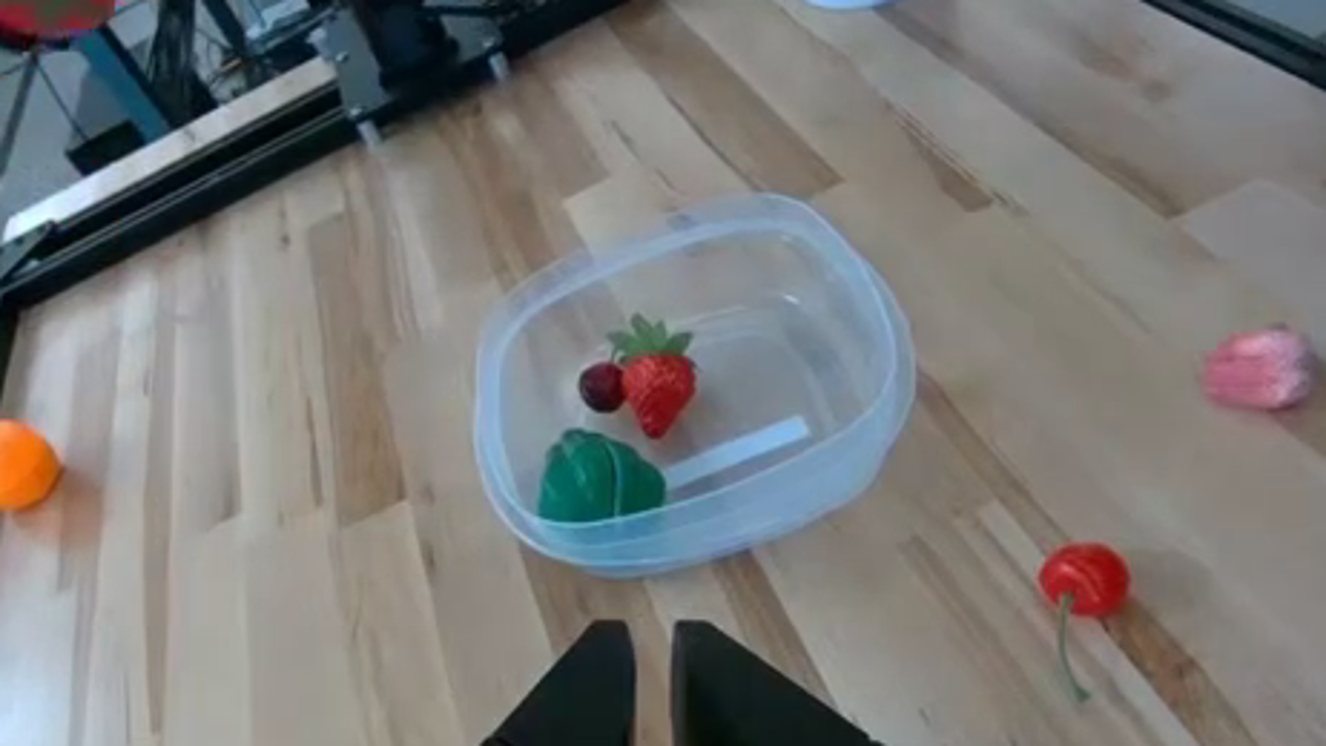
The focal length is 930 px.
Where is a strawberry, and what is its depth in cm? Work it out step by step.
Pixel: (647, 351)
Edge pixels: (624, 382), (693, 365)
Apparent size = sqrt((693 - 624)**2 + (382 - 365)**2) = 71 px
True size ~ 3.0 cm
Depth = focal length * true size / apparent size = 930 * 3.0 / 71 = 39.3 cm
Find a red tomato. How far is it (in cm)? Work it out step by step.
Pixel: (1086, 572)
Edge pixels: (1084, 543), (1084, 615)
Apparent size = 615 - 543 = 72 px
True size ~ 2.3 cm
Depth = focal length * true size / apparent size = 930 * 2.3 / 72 = 29.7 cm
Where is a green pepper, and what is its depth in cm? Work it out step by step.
Pixel: (604, 483)
Edge pixels: (546, 474), (661, 474)
Apparent size = 661 - 546 = 115 px
True size ~ 4.5 cm
Depth = focal length * true size / apparent size = 930 * 4.5 / 115 = 36.4 cm
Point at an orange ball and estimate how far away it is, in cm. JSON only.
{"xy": [4, 460], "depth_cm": 51.8}
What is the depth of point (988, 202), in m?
0.426
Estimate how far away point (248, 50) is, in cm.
211.8
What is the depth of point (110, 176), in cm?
77.4
